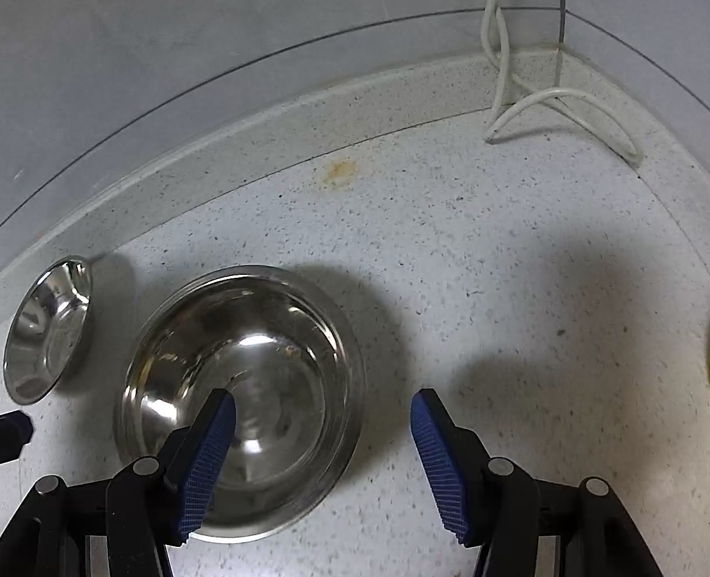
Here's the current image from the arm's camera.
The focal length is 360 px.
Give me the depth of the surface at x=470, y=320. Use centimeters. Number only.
16
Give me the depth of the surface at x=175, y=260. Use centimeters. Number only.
23
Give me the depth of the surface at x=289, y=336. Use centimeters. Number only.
16
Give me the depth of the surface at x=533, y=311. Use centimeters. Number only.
16
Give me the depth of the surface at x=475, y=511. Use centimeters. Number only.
6
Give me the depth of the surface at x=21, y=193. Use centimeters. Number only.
20
